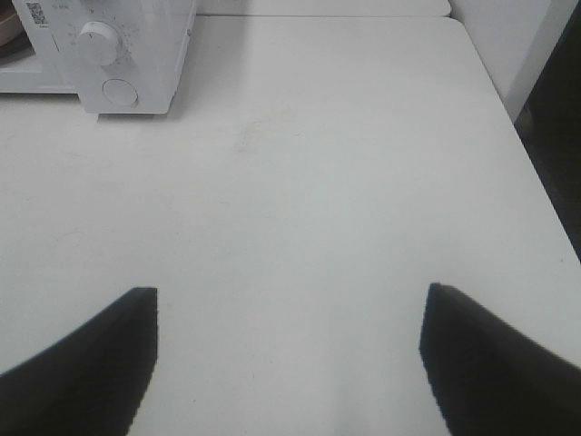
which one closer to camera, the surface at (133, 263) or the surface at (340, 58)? the surface at (133, 263)
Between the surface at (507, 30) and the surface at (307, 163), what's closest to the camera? the surface at (307, 163)
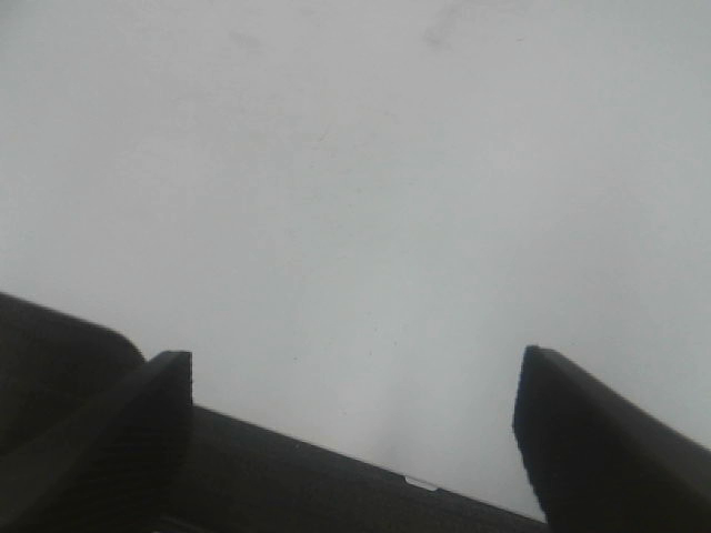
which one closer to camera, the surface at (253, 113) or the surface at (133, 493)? the surface at (133, 493)
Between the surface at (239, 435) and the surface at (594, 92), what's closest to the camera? the surface at (239, 435)
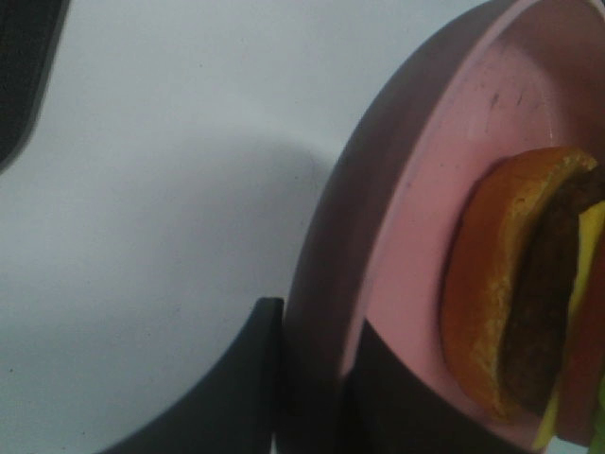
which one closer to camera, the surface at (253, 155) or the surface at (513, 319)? the surface at (513, 319)
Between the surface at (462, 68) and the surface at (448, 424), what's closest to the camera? the surface at (448, 424)
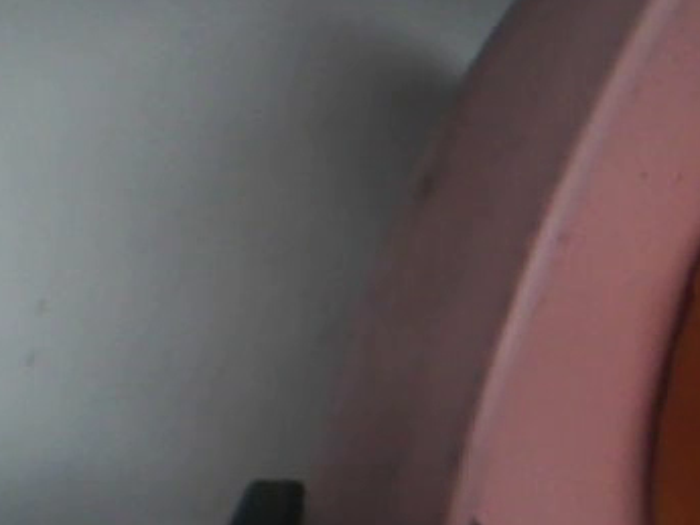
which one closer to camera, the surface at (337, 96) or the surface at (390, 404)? the surface at (390, 404)
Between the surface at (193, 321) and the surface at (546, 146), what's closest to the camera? the surface at (546, 146)
